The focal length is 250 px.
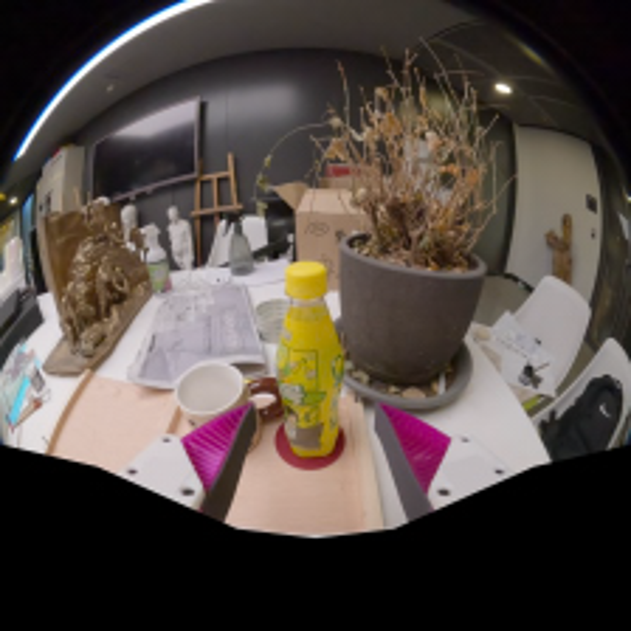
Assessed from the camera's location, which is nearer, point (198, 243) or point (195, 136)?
point (195, 136)

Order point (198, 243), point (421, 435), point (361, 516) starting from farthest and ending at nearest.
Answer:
1. point (198, 243)
2. point (361, 516)
3. point (421, 435)

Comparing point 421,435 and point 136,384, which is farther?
point 136,384

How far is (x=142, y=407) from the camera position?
309 millimetres

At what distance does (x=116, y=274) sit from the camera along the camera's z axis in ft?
1.728

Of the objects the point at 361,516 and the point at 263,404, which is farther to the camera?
the point at 263,404

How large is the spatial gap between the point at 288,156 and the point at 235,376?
2.249 m

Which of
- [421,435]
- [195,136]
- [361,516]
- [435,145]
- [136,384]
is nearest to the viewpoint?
[421,435]

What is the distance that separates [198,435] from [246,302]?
499 millimetres

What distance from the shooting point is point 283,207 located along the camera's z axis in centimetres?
201.4

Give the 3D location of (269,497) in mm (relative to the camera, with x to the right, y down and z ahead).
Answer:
(-53, 206, 217)

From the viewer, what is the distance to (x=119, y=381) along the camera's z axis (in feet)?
1.139

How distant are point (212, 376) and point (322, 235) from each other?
46.0cm

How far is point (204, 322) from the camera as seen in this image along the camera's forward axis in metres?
0.518

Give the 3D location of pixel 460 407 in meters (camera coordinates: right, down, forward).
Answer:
(0.229, 0.146, 0.321)

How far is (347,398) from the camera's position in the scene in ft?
1.110

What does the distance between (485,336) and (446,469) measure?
1091mm

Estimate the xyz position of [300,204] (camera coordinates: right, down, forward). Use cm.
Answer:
(-4.4, -30.7, 63.7)

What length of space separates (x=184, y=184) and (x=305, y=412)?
2535 mm

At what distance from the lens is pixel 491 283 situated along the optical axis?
2771mm

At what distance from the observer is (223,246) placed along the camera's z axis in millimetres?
1622

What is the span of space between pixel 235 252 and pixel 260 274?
11.4 cm

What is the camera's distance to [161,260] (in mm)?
616
